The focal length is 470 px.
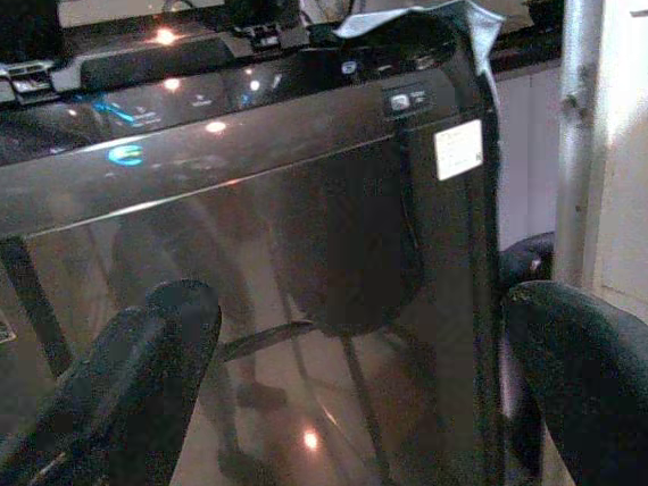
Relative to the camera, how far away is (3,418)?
0.337 m

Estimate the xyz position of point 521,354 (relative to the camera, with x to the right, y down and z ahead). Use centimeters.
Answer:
(4.1, 2.3, 9.5)

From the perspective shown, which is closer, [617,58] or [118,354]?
[118,354]

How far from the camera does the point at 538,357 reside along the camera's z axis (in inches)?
3.47

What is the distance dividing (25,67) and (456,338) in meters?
0.638

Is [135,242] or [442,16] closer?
[135,242]

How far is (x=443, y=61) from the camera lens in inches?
17.36

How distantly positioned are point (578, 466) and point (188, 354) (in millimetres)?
69

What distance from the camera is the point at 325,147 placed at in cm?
38.5

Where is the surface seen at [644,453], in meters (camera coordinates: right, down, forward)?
(0.043, 0.028, 0.060)

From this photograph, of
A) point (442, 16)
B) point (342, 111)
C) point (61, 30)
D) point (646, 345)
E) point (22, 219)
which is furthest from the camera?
point (61, 30)

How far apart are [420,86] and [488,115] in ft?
0.302

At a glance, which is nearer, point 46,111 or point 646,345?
point 646,345

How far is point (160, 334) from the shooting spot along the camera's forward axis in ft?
0.240

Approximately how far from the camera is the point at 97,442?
0.058 m

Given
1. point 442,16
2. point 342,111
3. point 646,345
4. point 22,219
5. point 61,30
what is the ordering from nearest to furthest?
point 646,345
point 22,219
point 342,111
point 442,16
point 61,30

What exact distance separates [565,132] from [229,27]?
497mm

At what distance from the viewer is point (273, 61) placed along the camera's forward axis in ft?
2.368

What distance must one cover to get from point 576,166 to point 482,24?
176mm

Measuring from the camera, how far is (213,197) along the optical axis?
350mm

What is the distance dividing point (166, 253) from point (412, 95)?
255mm

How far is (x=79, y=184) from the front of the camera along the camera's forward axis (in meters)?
0.310

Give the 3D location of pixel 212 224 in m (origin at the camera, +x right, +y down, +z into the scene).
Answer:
(-0.086, -0.014, 0.356)
